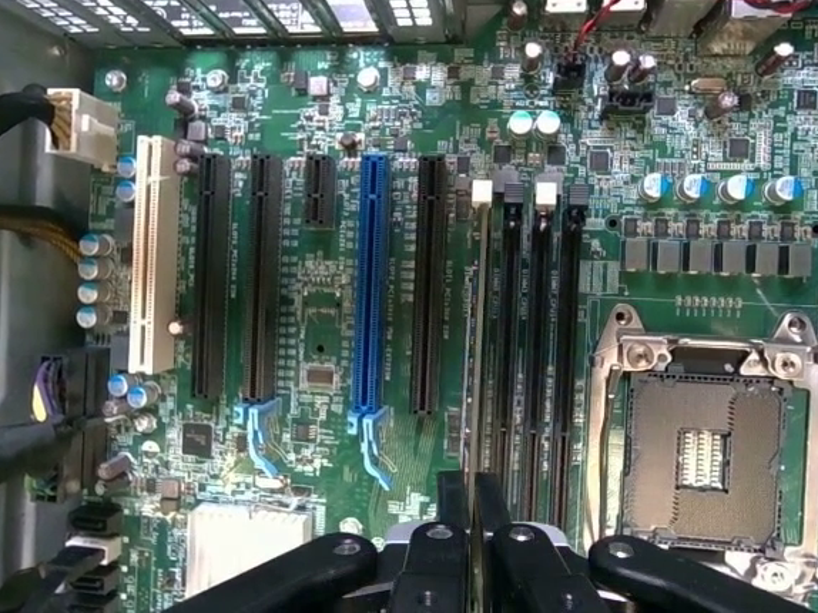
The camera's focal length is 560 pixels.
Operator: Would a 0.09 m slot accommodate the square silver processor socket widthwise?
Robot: yes
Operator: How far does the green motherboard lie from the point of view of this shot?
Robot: 0.208 m.
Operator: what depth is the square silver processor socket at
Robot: Its depth is about 0.190 m.
